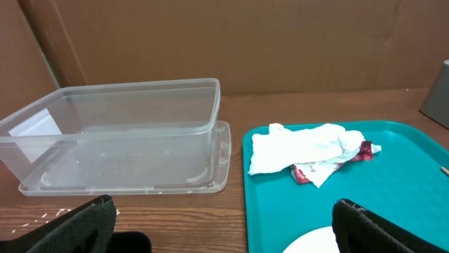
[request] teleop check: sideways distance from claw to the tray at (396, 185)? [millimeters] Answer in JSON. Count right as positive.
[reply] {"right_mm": 230}
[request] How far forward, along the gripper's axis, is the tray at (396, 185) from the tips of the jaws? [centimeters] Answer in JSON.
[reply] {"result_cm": 16.8}
